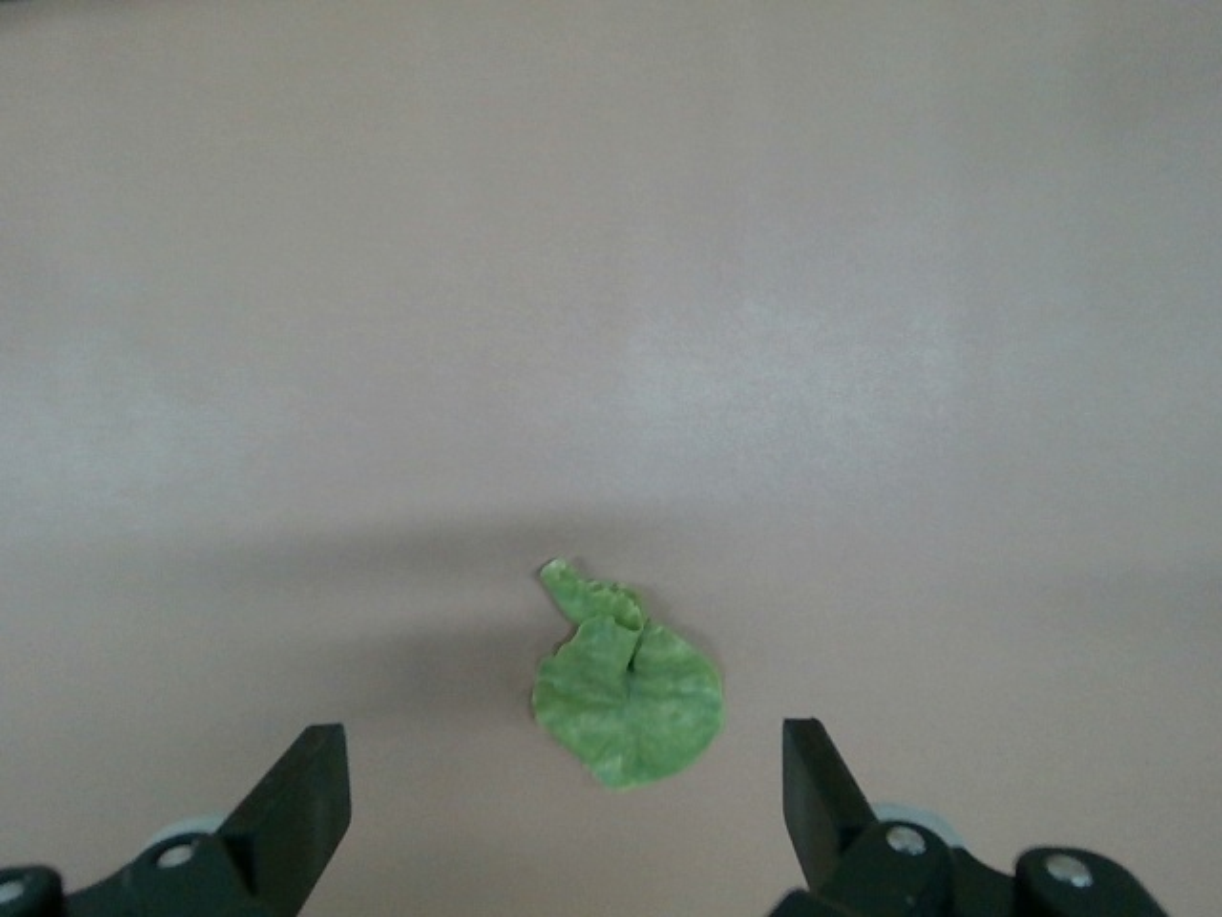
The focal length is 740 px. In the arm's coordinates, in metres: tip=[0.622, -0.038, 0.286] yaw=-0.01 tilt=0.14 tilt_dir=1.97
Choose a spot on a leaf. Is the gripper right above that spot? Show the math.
Leaf: at (583, 600)
Going straight down, the gripper lands at: (619, 563)
Gap right in the picture ~ -0.023 m
Gap up in the picture ~ -0.021 m
Picture right, in the arm's axes = (cos(yaw), sin(yaw)) = (cos(-0.01), sin(-0.01)) = (1.000, -0.010)
Picture up, in the arm's axes = (-sin(yaw), cos(yaw)) = (0.010, 1.000)
Move = gap right * picture right + gap up * picture up = -0.023 * (1.000, -0.010) + (-0.021) * (0.010, 1.000) = (-0.023, -0.021) m
Goal = tip + move = (0.622, -0.038) + (-0.023, -0.021) = (0.599, -0.059) m
Distance to move = sqrt((-0.023)**2 + (-0.021)**2) = 0.031 m
Lined up (within 0.02 m)? 0.031 >= 0.02, so no
